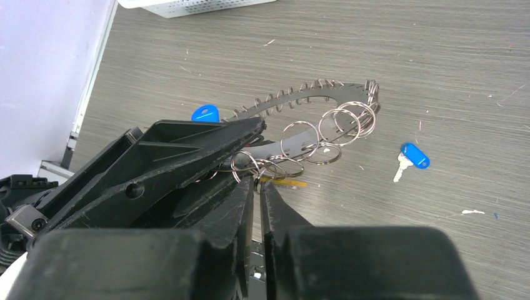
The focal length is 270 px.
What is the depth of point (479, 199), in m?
0.396
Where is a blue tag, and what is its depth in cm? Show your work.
Position in the image: (411, 151)
Edge pixels: (404, 144), (427, 167)
Size in the image = √((427 - 404)² + (167 - 144)²) = 33 px
True size ≈ 5.0 cm
Distance = focal length · true size / size in the image = 270 · 5.0 / 33 = 40.9 cm
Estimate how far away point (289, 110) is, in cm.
50.3
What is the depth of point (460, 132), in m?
0.415
